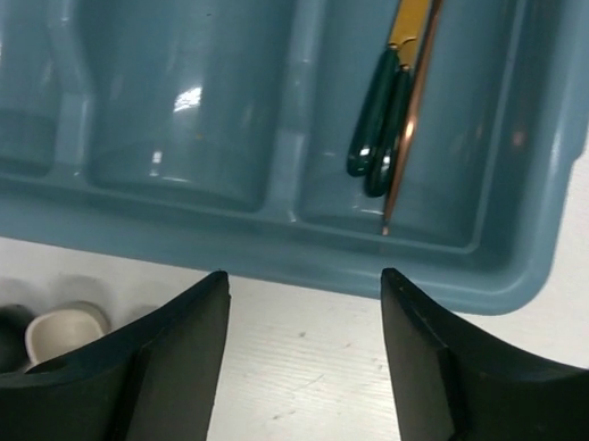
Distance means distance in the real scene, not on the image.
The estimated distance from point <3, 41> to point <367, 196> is 9.9 in.
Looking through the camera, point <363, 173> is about 11.3 in away.
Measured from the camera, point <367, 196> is 11.5 in away.
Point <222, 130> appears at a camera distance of 11.6 in.
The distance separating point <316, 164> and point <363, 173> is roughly 1.2 in.
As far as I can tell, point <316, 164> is 11.3 in from the camera.
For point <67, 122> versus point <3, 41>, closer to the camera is point <67, 122>.
